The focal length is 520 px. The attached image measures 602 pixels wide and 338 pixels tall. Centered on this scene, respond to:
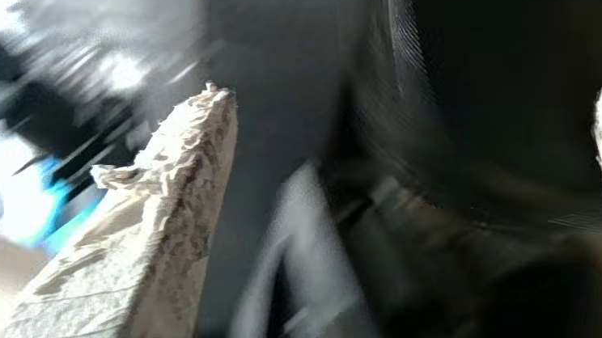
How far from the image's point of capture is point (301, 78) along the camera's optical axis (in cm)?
77.5

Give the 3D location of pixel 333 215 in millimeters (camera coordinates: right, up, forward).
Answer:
(28, -38, 435)

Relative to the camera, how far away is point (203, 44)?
0.705 metres

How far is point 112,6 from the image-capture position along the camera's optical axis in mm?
652

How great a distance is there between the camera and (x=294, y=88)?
78.3 cm

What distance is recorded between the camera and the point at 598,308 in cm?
43.2

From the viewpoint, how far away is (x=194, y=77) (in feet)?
2.398

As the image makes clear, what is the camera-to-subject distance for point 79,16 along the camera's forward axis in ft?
2.125

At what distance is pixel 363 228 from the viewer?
422mm

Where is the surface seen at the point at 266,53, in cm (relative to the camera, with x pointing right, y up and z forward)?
(-4.6, 16.2, 73.6)

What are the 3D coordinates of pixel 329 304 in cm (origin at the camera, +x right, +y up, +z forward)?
(2.4, -10.7, 41.9)

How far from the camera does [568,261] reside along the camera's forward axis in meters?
0.449
